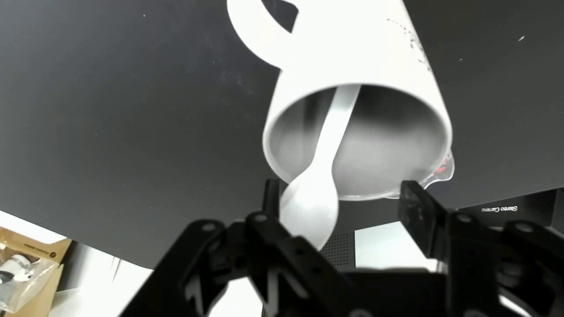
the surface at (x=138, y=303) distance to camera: 81 millimetres
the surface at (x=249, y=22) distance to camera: 158 millimetres
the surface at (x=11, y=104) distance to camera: 350 millimetres
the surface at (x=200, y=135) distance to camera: 358 millimetres
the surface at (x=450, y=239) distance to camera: 103 millimetres
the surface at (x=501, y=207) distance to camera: 651 millimetres
